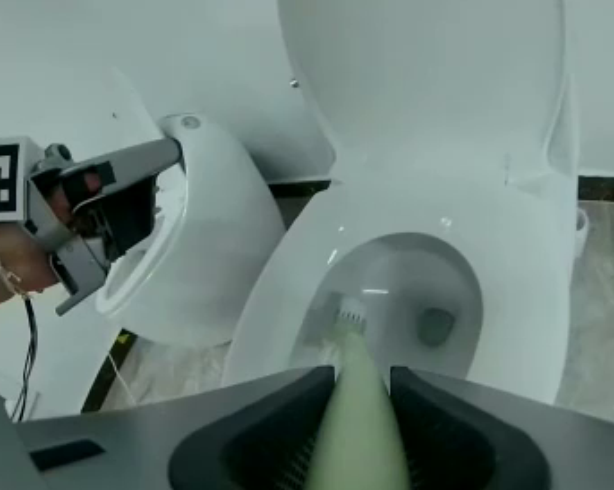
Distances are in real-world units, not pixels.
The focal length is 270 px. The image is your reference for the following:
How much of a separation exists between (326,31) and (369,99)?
11.1cm

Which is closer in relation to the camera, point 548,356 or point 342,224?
point 548,356

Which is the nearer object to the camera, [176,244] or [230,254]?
[176,244]

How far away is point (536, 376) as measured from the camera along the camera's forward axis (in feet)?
0.526

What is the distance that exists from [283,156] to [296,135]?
0.142m

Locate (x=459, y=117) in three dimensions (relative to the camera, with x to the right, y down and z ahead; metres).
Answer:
(0.187, -0.164, 0.285)

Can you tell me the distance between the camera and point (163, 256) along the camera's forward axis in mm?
647

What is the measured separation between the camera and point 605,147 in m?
0.378

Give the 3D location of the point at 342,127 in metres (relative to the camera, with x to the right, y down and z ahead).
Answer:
(0.052, -0.185, 0.403)

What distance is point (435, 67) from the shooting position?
0.262 metres

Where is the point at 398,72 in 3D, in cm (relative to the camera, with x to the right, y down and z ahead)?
(10.9, -22.2, 29.5)

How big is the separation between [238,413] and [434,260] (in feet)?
1.219

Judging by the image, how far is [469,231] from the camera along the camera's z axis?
0.270 m

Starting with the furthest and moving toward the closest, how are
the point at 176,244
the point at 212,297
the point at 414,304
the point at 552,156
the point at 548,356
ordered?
1. the point at 212,297
2. the point at 176,244
3. the point at 414,304
4. the point at 552,156
5. the point at 548,356

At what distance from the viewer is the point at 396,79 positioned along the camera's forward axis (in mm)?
303

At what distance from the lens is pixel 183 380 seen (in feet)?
3.163

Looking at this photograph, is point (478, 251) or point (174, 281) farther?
point (174, 281)

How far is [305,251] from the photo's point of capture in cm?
36.4

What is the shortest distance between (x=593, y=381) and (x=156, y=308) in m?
1.042

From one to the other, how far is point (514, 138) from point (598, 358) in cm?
53.7

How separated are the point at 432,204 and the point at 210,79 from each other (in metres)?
0.923

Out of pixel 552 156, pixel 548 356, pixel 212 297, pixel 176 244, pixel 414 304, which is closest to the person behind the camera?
pixel 548 356

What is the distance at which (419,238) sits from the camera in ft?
1.078
